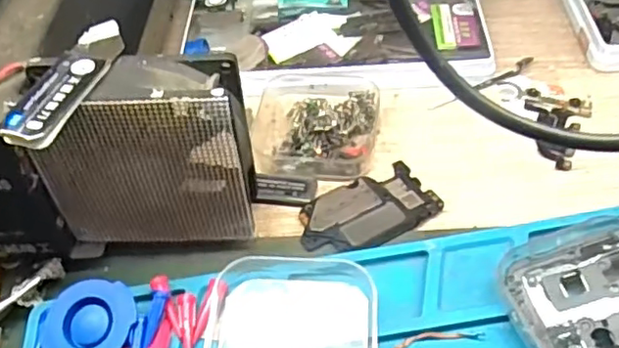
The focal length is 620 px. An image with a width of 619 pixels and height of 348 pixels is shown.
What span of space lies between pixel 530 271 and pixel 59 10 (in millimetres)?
224

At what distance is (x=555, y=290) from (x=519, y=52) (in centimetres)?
17.2

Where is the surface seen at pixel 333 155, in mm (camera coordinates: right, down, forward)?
(12, -9, 312)

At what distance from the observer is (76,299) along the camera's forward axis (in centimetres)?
24.9

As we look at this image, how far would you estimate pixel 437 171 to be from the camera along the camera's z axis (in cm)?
30.2

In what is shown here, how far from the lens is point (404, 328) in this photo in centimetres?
24.3

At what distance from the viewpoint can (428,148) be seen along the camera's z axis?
0.315m

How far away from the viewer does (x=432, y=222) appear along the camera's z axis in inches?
11.20

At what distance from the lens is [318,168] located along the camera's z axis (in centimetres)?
30.7

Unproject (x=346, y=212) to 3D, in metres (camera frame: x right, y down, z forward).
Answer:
(0.017, 0.018, 0.284)

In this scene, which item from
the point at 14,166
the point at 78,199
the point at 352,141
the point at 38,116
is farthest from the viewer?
the point at 352,141

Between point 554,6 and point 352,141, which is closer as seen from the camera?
point 352,141

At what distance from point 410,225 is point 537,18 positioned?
0.179 m

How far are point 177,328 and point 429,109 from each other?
0.572ft

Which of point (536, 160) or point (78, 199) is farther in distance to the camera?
point (536, 160)

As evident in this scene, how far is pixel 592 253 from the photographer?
0.787 feet

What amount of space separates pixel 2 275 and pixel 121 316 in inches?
2.90

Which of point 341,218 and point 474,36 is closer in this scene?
point 341,218

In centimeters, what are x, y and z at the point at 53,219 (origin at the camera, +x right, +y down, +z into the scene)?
(-10.7, 1.9, 25.9)

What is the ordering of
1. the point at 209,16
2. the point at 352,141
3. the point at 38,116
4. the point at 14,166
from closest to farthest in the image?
1. the point at 38,116
2. the point at 14,166
3. the point at 352,141
4. the point at 209,16

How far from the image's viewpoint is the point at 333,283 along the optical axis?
0.845 feet

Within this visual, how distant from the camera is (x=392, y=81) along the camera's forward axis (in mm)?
346
